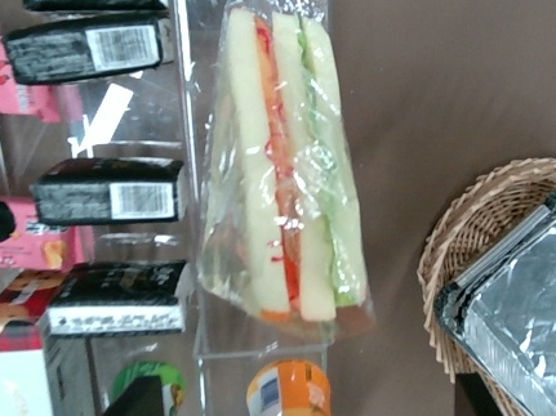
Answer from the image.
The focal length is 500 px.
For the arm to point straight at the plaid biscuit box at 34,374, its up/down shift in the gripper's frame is 7.6 cm down.
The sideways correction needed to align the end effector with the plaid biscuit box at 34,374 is 19.4 cm left.
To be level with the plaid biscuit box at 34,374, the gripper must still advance 15.7 cm.
